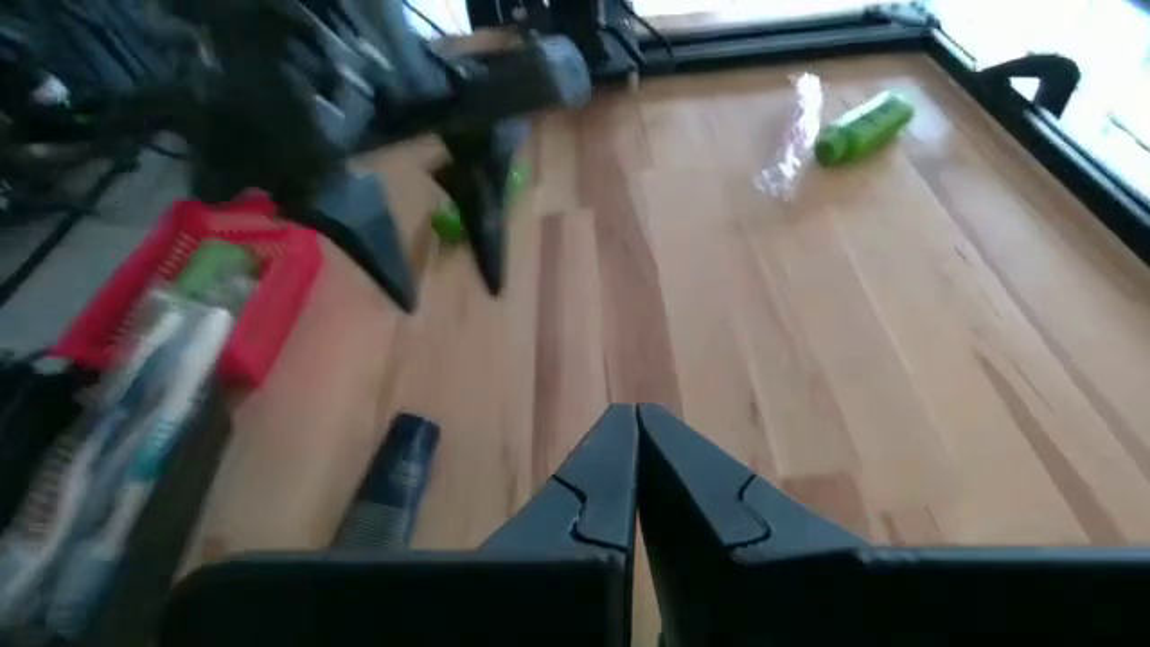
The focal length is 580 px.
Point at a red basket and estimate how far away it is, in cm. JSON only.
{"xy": [241, 223], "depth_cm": 43.5}
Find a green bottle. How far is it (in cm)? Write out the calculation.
Position in the image: (868, 126)
Edges: (851, 110), (875, 150)
Span in the image = √((875 − 851)² + (150 − 110)²) = 47 px
Real span ≈ 4.0 cm
Depth = focal length × real span / span in the image = 580 × 4.0 / 47 = 49.4 cm
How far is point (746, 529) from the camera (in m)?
0.062
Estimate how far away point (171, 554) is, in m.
0.290
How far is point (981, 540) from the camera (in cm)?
27.5
